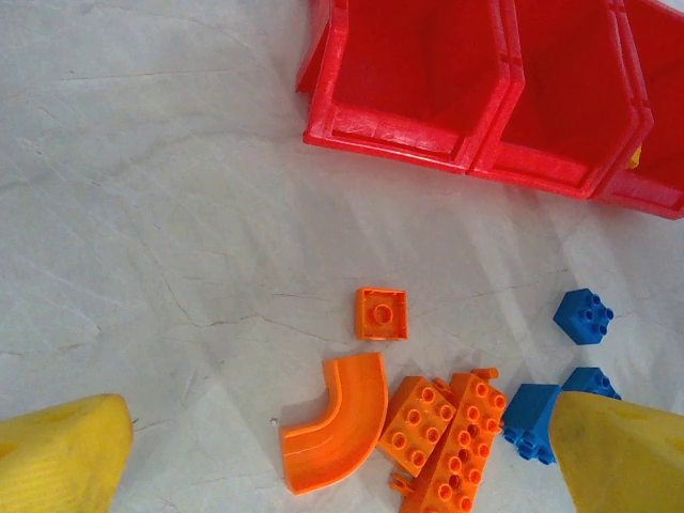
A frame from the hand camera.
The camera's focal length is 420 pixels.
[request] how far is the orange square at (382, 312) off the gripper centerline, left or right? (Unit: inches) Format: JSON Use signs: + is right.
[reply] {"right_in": 1.1}
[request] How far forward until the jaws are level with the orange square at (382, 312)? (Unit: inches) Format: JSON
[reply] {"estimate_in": 6.2}
